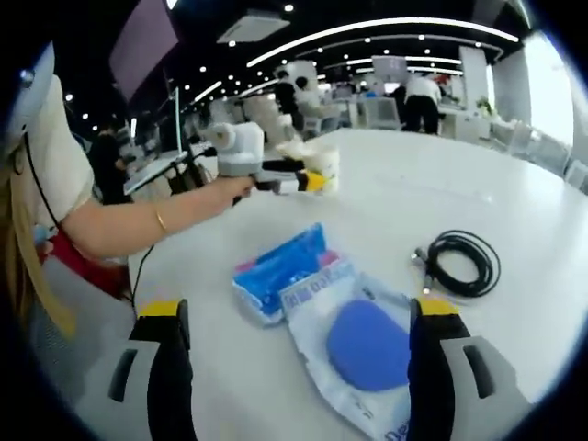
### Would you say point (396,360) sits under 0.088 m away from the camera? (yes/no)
no

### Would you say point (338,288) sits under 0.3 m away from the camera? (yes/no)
yes

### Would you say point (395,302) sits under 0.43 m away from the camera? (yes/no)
yes

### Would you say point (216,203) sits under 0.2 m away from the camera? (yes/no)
no

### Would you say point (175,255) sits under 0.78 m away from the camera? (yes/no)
yes

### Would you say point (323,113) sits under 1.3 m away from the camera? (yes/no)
no

